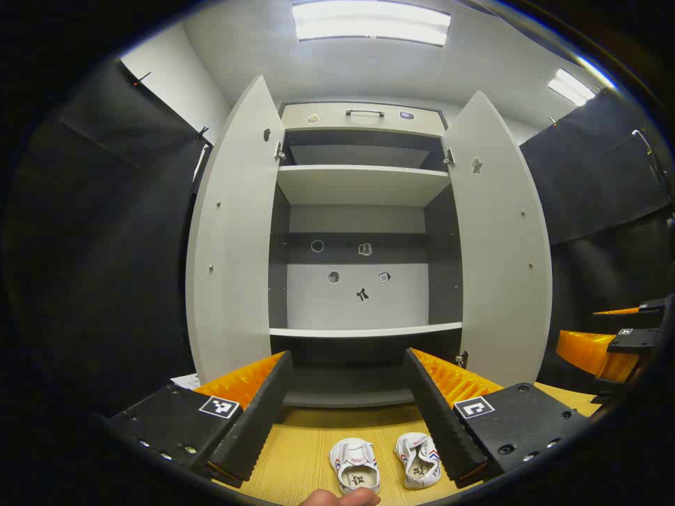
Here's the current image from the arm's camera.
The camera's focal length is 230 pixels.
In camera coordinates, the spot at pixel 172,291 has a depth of 767 mm.
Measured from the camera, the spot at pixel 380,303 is 698 mm away.
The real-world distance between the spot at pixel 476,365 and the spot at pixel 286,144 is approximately 775 mm.
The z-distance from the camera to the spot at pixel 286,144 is 572 mm.
